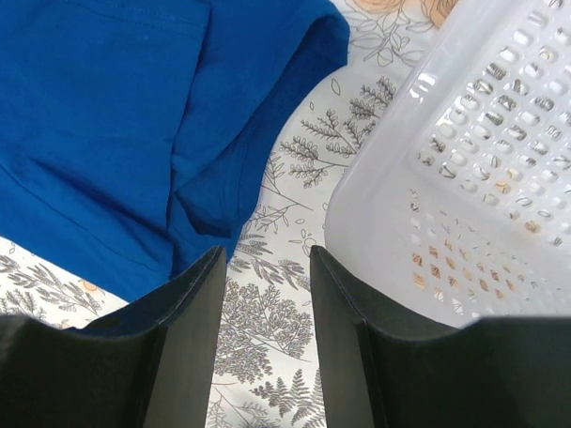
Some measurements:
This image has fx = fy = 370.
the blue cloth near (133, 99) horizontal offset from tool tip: 82 millimetres to the left.
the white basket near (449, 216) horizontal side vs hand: Right.
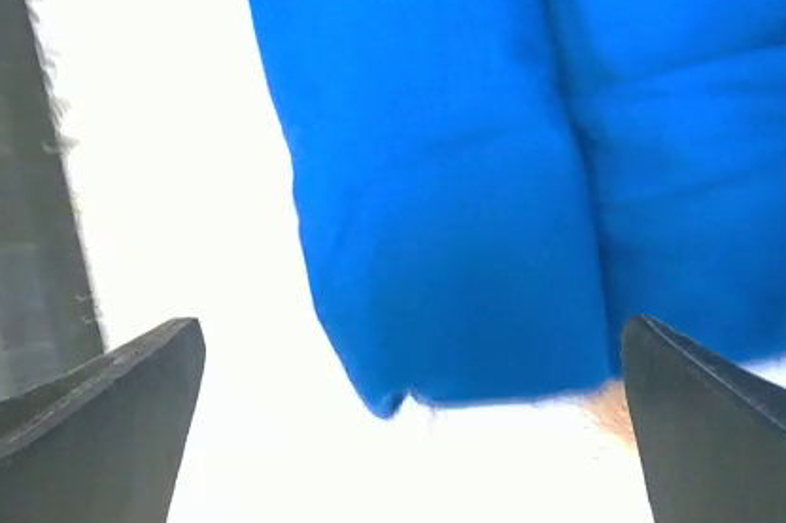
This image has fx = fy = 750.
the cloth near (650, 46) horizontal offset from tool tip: 60 millimetres to the right.
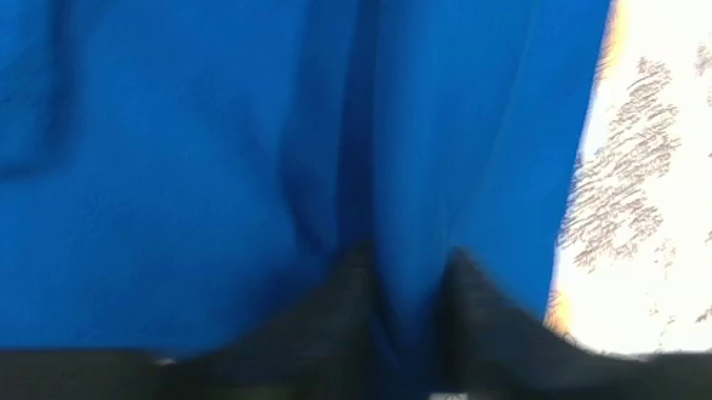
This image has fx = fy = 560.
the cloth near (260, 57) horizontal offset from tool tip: 36 millimetres to the left.
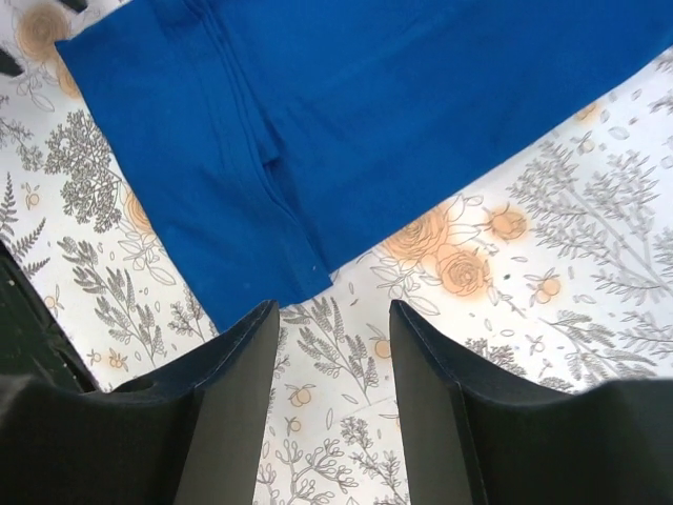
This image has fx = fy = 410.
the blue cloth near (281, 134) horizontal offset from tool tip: 34 millimetres to the left.
